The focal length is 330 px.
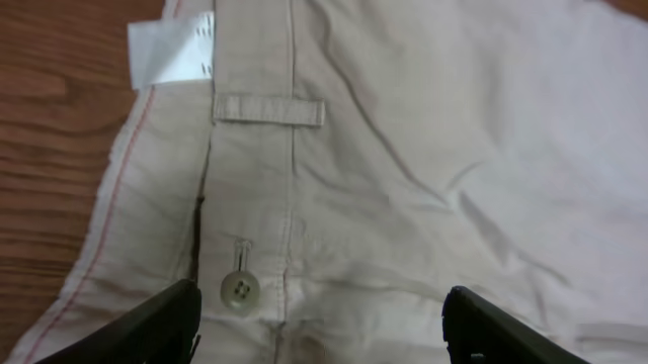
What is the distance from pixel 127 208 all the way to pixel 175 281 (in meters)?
0.041

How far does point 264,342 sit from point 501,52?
25.4 centimetres

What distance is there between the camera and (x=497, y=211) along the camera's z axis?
221mm

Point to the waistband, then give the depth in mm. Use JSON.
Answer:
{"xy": [253, 192], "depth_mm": 181}

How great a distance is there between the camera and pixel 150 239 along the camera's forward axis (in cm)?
15.5

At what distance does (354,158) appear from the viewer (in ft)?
0.650

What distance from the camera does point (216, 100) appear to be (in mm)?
180

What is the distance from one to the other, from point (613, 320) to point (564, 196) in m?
0.089

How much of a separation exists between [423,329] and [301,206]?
98 mm

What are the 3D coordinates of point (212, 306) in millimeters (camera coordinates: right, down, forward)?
(-54, 59, 156)

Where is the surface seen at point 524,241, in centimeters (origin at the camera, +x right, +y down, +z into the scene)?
(13.6, 4.0, 22.3)

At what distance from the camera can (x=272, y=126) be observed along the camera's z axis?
0.190 meters

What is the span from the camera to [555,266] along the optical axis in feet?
0.730

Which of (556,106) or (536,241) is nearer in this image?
(536,241)

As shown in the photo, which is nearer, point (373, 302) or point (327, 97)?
point (373, 302)

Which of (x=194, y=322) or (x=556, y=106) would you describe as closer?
(x=194, y=322)

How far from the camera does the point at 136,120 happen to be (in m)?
0.162

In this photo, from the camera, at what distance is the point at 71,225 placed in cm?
14.6
